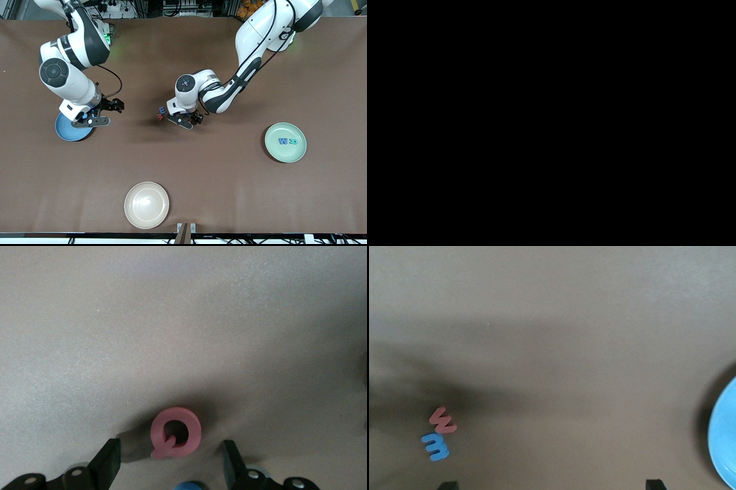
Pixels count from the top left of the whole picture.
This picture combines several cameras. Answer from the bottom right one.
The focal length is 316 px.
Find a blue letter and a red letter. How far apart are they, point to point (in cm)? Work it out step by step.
Blue letter: pixel (436, 445), depth ≈ 40.6 cm
Red letter: pixel (441, 418), depth ≈ 39.7 cm
Gap in the image plane ≈ 3.8 cm
Depth gap = 40.6 - 39.7 = 0.9 cm
Distance = sqrt(gap in the image plane^2 + depth gap^2) = sqrt(3.8^2 + 0.9^2) = 3.9 cm
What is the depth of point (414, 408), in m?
0.40
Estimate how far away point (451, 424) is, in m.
0.41
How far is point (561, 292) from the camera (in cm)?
36.7
